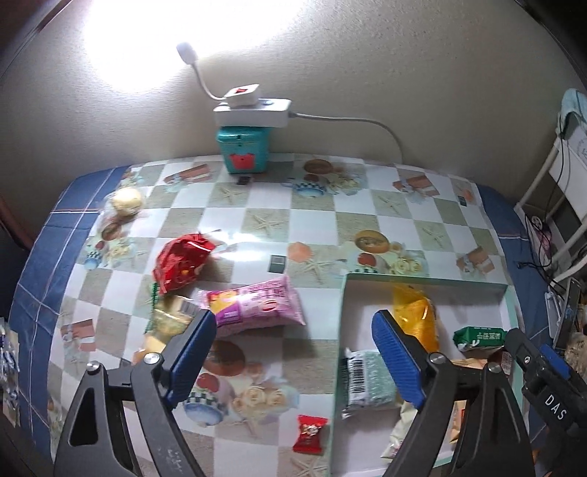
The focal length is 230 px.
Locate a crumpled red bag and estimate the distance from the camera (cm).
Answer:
(180,262), 23.8 cm

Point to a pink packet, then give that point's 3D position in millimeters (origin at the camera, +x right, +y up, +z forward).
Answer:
[257, 305], at (-33, -50, 209)

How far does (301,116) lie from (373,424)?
1.339ft

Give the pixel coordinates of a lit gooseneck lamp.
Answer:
[187, 53]

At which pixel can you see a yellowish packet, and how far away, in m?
[172,319], 0.213 m

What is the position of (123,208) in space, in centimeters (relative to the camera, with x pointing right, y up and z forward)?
(-28.2, 7.3, 29.4)

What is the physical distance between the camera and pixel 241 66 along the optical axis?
0.261 m

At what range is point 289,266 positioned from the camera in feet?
0.901

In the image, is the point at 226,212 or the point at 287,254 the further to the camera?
the point at 226,212

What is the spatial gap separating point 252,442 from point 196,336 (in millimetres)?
173

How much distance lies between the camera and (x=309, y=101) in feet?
1.035

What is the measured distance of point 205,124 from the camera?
0.348m

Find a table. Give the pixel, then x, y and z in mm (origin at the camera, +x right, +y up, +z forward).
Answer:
(367,206), at (118, 72, 335)

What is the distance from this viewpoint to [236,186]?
353 millimetres

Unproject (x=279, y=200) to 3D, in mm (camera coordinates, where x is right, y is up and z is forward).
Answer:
(-19, 78, 336)

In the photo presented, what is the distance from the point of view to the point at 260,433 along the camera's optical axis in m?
0.170

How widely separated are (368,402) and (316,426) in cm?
5.4

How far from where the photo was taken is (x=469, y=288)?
9.59 inches

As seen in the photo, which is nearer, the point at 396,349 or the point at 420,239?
the point at 396,349

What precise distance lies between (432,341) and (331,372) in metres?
0.110

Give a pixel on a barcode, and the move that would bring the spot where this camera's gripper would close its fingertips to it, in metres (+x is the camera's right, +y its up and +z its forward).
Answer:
[356,376], offset (0.059, -0.080, 0.049)

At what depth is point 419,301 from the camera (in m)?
0.213

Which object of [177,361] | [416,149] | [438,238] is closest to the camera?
[177,361]
